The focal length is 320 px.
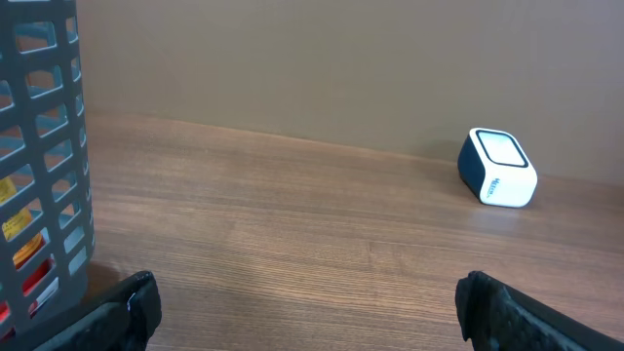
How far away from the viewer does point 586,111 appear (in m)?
0.573

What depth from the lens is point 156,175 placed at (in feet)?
1.478

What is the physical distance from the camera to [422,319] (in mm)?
302

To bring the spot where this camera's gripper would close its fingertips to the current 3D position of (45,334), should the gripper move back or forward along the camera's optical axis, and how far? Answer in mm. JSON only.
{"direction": "back", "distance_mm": 36}

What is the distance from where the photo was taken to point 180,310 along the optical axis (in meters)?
0.274

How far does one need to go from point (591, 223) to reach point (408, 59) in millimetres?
399

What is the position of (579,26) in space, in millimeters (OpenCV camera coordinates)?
(430, -241, 505)

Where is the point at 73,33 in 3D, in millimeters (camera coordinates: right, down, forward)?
(-140, -84, 183)

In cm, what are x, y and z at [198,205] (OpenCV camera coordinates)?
(-14.7, 3.7, 40.5)

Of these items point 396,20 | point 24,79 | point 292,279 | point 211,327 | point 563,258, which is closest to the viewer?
point 24,79

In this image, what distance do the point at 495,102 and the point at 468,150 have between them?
0.372 feet

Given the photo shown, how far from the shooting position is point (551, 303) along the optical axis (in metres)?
0.342

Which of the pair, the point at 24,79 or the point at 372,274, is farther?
the point at 372,274

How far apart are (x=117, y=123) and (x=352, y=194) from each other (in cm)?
44.8

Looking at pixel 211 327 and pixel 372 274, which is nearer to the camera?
pixel 211 327

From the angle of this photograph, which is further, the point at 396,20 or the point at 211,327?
the point at 396,20

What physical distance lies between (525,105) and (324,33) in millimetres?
388

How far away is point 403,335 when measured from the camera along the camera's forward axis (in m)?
0.283

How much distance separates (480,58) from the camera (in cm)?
53.7

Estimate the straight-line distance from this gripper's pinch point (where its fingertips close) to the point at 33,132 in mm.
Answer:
174

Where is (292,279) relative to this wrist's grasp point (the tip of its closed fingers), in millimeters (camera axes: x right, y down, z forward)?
(-20, 71, 226)

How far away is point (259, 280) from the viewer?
31.5 centimetres

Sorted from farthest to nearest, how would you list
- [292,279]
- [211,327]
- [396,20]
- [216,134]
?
1. [216,134]
2. [396,20]
3. [292,279]
4. [211,327]

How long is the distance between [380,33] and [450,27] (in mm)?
114

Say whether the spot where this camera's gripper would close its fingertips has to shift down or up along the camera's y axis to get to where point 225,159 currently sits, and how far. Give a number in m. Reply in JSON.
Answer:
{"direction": "up", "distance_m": 0.061}

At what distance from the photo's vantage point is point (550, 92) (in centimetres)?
55.9

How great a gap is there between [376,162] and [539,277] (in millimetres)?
299
